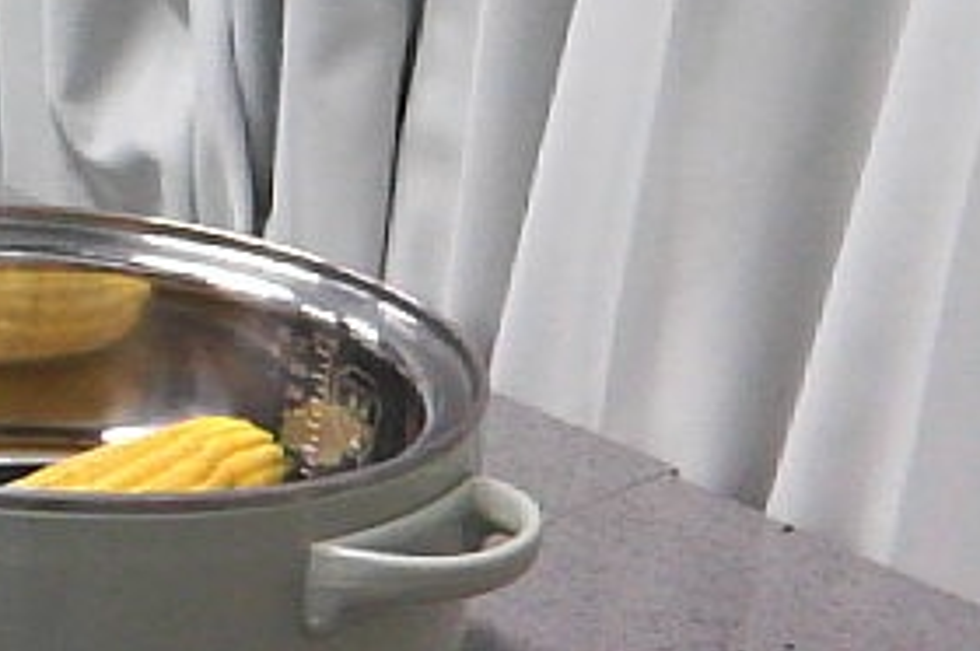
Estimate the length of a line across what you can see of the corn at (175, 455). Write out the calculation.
True span ≈ 7.0 cm
Endpoints: (52, 463), (280, 449)
Apparent span = √((280 − 52)² + (463 − 449)²) = 228 px
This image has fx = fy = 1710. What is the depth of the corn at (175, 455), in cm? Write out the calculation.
Depth = focal length × true span / apparent span = 1710 × 7.0 / 228 = 52.5 cm
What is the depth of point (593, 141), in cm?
83.2
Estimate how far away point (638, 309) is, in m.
0.84
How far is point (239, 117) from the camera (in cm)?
96.9
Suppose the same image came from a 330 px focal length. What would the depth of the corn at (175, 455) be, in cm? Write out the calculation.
Depth = focal length × true span / apparent span = 330 × 7.0 / 228 = 10.1 cm
